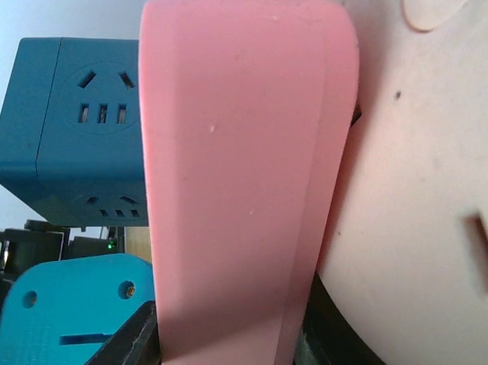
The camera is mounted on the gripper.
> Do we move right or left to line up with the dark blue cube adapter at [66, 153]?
Left.
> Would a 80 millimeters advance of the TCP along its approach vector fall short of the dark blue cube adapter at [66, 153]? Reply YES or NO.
NO.
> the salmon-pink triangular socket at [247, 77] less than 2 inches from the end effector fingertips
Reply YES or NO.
NO.
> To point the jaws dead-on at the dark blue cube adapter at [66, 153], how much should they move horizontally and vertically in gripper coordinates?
Left 50 millimeters, then up 36 millimeters.
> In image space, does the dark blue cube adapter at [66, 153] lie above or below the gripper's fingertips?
Above.
